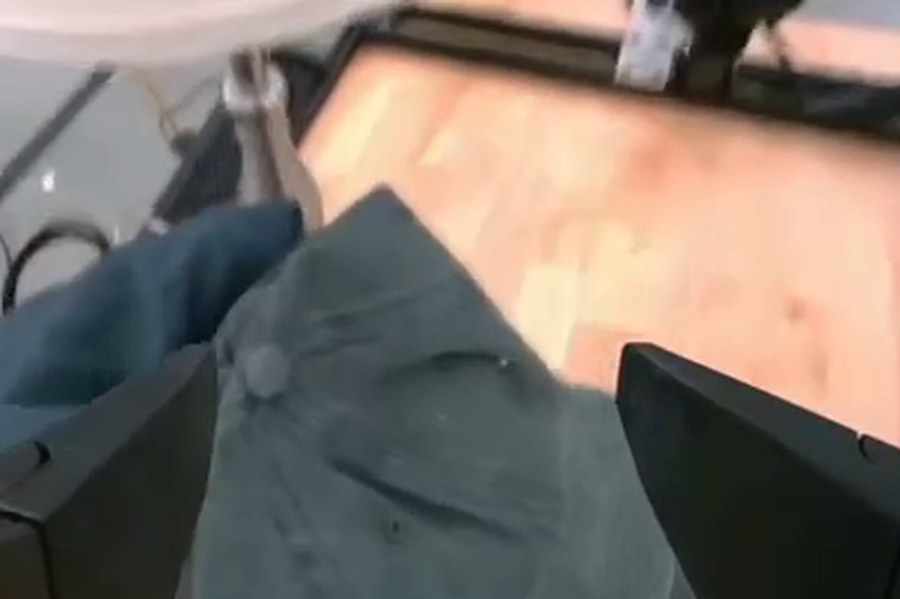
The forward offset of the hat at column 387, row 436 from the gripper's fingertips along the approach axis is 0.116 m.
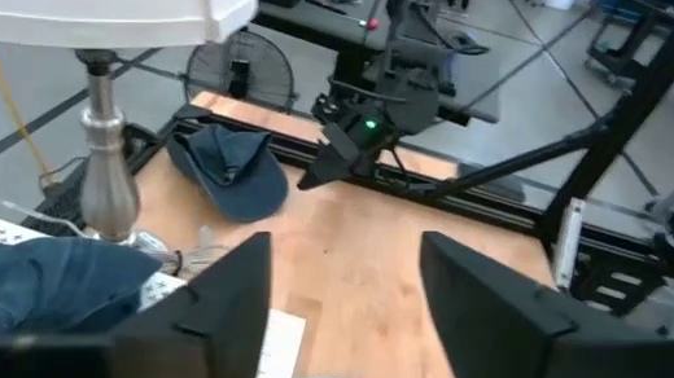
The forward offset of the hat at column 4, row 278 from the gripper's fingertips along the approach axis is 0.144 m.
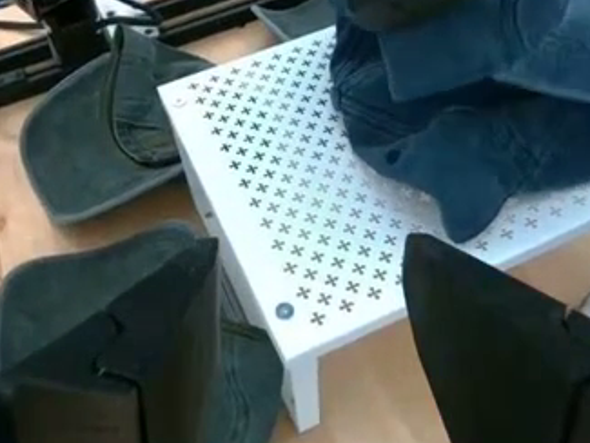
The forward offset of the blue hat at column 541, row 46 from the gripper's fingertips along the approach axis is 0.194 m.
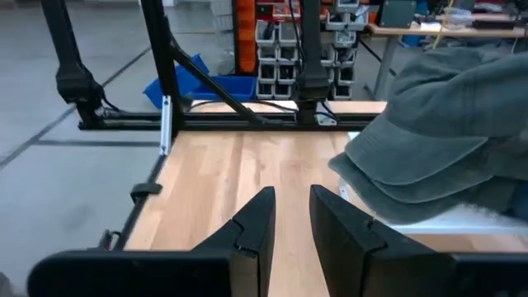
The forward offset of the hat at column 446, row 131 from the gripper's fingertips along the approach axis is 0.197 m.
